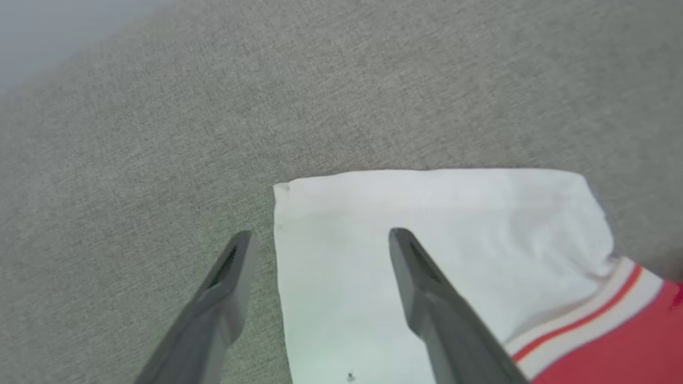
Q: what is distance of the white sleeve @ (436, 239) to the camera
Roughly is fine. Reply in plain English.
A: It's roughly 17 cm from the lens.
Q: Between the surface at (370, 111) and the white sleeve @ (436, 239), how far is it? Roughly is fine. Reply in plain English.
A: I'd say 8 cm.
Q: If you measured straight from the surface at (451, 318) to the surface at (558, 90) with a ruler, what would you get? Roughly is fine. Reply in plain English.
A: Just about 16 cm.
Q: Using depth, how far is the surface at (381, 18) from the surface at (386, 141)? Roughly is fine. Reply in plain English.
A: About 8 cm apart.
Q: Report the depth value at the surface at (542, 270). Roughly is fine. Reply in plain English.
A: Estimated at 16 cm.
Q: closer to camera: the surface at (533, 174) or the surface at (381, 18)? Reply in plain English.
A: The surface at (533, 174), by the look of it.
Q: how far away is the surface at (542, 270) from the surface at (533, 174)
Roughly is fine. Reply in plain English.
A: Approximately 5 cm.
